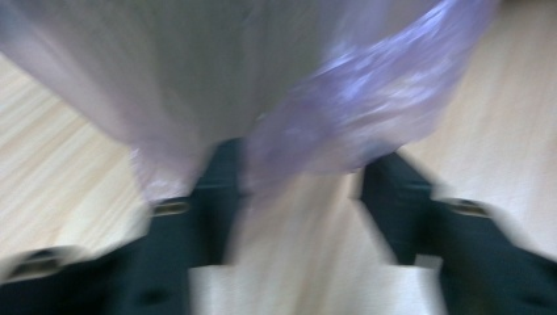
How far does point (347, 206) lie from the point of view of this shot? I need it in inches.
6.0 inches from the camera.
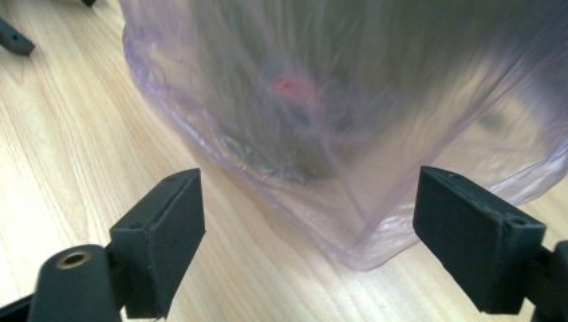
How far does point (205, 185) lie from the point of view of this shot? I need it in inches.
8.6 inches from the camera.
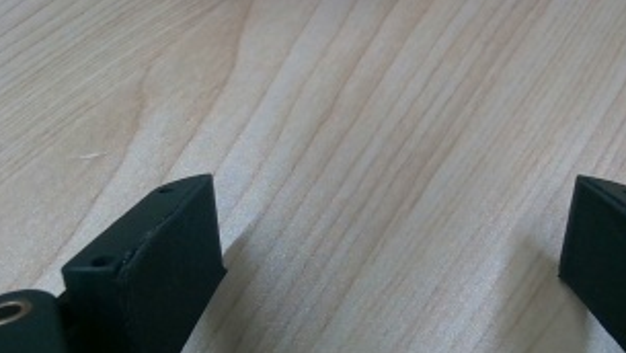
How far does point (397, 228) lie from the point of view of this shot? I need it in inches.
4.1 inches from the camera.
